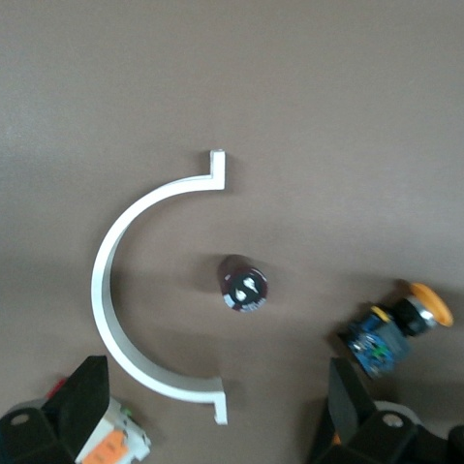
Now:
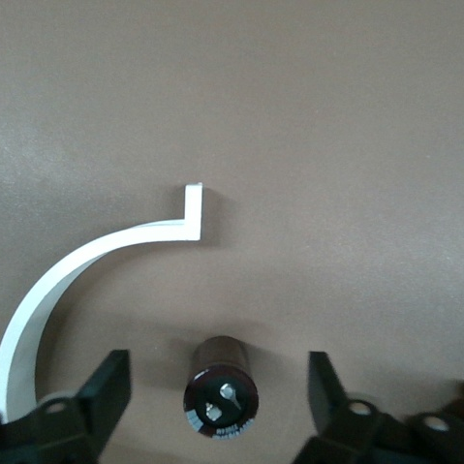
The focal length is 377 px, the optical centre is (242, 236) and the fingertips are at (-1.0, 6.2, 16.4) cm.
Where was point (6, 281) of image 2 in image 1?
[85, 223]
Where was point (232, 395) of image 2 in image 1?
[252, 285]
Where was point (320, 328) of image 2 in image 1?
[302, 247]
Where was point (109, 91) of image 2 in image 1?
[150, 82]
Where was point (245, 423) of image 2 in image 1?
[259, 301]
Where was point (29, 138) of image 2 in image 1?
[93, 118]
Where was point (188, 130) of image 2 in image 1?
[208, 110]
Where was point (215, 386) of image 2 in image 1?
[241, 280]
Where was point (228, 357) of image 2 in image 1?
[246, 263]
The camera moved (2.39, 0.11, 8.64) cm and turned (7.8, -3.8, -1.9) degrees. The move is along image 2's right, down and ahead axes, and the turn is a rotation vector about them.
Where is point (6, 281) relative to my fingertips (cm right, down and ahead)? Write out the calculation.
In image 1: (85, 223)
Lens distortion: small
With the camera's turn undone = (85, 223) rotated by (-7.8, 3.8, 1.9) degrees = (113, 269)
Parallax in x = 113 - 6 = 107 px
Pixels from centre = 113 - 242 = -129 px
Depth = (focal length * move right - pixels from centre * move ahead) / parallax = (377 * 2.39 - (-129) * 8.64) / 107 = (901.03 - (-1114.56)) / 107 = 2015.59 / 107 = 18.8 cm
Right of the camera = (x - centre x) * depth / focal length = (6 - 242) * 18.8 / 377 = -11.8 cm
Down from the camera = (y - centre y) * depth / focal length = (281 - 236) * 18.8 / 377 = 2.2 cm
Offset = (right, down, depth) - fingertips = (-11.8, 2.2, 18.8) - (-1.0, 6.2, 16.4) = (-10.8, -4.0, 2.4) cm
Between the fingers? no
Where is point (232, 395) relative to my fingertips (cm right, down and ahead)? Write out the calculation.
In image 1: (252, 285)
Lens distortion: small
With the camera's turn undone = (252, 285) rotated by (-7.8, 3.8, 1.9) degrees = (275, 340)
Parallax in y = 340 - 395 = -55 px
Pixels from centre = 340 - 236 = 104 px
Depth = (focal length * move down - pixels from centre * move ahead) / parallax = (377 * 0.11 - 104 * 8.64) / (-55) = (41.47 - 898.56) / (-55) = -857.09 / (-55) = 15.6 cm
Right of the camera = (x - centre x) * depth / focal length = (232 - 242) * 15.6 / 377 = -0.4 cm
Down from the camera = (y - centre y) * depth / focal length = (395 - 236) * 15.6 / 377 = 6.6 cm
Offset = (right, down, depth) - fingertips = (-0.4, 6.6, 15.6) - (-1.0, 6.2, 16.4) = (0.6, 0.4, -0.8) cm
Between the fingers? yes
